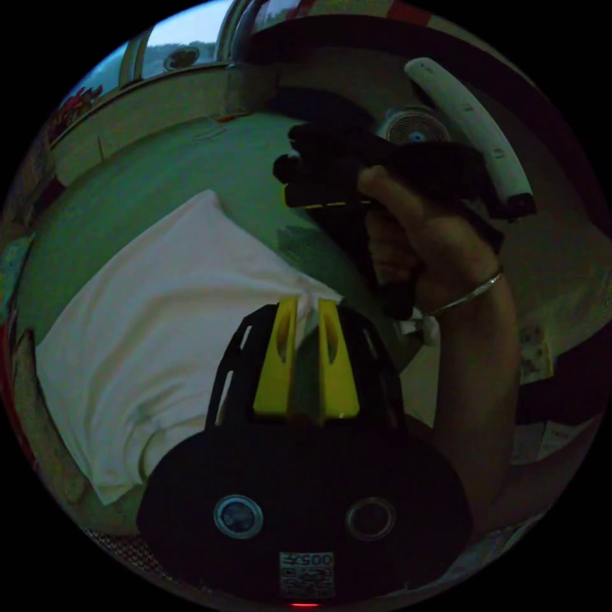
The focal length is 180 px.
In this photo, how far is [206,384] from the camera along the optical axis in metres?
0.212
